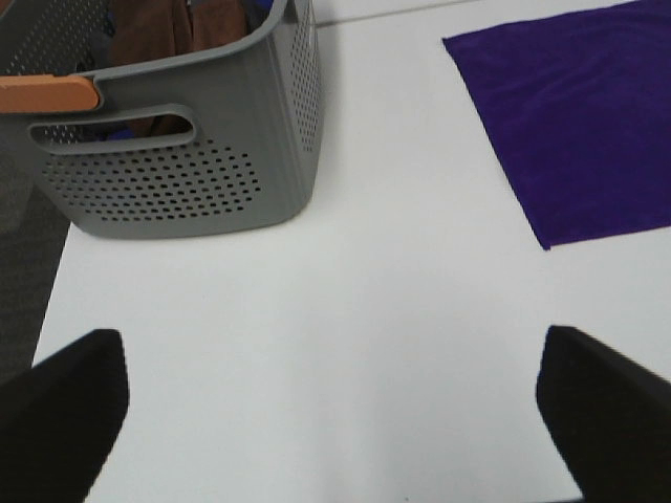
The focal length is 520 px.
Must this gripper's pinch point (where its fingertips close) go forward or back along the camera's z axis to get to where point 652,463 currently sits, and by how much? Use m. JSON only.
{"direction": "back", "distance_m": 0.037}

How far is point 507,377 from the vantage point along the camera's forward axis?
37.1 centimetres

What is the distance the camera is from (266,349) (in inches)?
16.27

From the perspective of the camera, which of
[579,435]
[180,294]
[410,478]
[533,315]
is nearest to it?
[579,435]

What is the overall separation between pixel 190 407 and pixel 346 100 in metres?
0.36

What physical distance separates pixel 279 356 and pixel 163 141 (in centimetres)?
18.6

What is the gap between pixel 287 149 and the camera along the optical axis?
16.62 inches

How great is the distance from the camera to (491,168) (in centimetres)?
49.4

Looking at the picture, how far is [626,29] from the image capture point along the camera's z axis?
0.59 metres

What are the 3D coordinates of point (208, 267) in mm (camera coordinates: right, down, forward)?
(-115, 36, 473)

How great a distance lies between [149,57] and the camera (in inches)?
19.79

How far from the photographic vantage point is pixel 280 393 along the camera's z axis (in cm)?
39.0

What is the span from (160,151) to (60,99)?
7.6 cm

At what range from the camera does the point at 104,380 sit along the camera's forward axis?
0.11 metres

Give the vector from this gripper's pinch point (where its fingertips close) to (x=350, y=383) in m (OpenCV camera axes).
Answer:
(0.013, 0.083, 0.265)

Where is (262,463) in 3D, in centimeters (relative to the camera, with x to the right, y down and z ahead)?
(-4.9, 16.3, 36.2)

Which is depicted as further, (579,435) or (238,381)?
(238,381)

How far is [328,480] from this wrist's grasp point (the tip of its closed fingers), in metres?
0.27

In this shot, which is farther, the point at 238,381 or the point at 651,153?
the point at 651,153

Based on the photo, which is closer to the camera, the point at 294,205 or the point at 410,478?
the point at 410,478

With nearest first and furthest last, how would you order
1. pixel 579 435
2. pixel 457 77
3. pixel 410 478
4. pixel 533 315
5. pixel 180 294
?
pixel 579 435 → pixel 410 478 → pixel 533 315 → pixel 180 294 → pixel 457 77

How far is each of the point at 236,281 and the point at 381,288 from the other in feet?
0.42

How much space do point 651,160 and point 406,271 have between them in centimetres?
24.4

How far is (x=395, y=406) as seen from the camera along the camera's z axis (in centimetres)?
37.1

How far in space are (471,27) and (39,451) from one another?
2.176 ft

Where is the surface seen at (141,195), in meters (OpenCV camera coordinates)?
(-0.164, -0.028, 0.444)

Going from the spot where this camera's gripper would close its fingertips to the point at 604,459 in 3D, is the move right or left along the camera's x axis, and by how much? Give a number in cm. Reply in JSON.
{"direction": "right", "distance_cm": 5.0}
